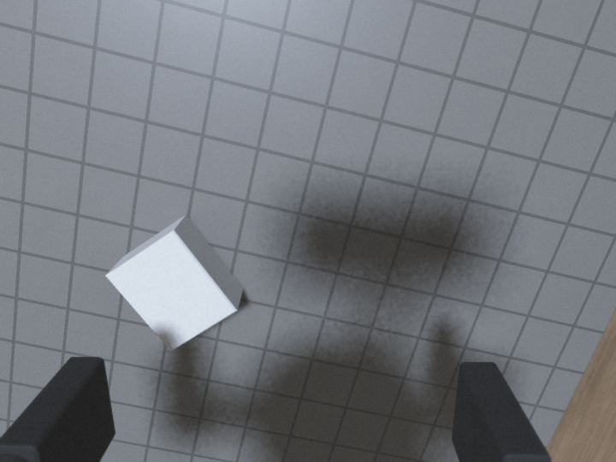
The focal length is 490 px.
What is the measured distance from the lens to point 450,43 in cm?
15.7

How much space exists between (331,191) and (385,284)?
0.137ft

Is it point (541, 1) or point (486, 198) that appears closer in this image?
point (541, 1)

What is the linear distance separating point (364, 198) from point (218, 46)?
0.070m

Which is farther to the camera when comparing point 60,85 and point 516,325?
point 516,325

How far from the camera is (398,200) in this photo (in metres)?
0.173

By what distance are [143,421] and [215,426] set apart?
30mm

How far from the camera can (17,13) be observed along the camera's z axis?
153mm

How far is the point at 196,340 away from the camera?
7.49 inches

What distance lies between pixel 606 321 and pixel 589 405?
3.353 ft

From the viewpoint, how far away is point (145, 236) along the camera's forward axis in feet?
0.578

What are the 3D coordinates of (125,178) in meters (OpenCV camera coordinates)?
(-0.063, -0.018, 0.169)

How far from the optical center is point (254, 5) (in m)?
0.153

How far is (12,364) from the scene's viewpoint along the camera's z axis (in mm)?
193

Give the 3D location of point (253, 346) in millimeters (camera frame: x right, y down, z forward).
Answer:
(-21, 45, 191)

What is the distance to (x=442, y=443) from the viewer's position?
0.207m

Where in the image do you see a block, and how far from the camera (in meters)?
(177, 283), 0.162 meters
